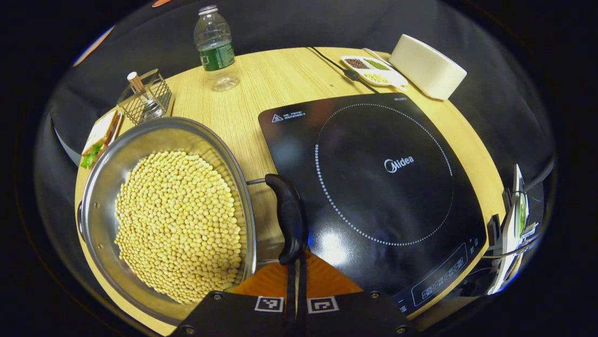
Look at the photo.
the point at x=385, y=113 z distance from camera (inches) = 7.8
camera range to the point at x=324, y=239 (inches) = 5.1
farther from viewpoint the point at x=301, y=125 vs the point at x=358, y=177 = point at x=301, y=125
depth at the point at x=168, y=196 (inches) = 6.3
nearer the camera, the point at x=377, y=281 or the point at x=150, y=126 = point at x=377, y=281
the point at x=324, y=239–the point at x=301, y=125 distance (inches) = 5.1
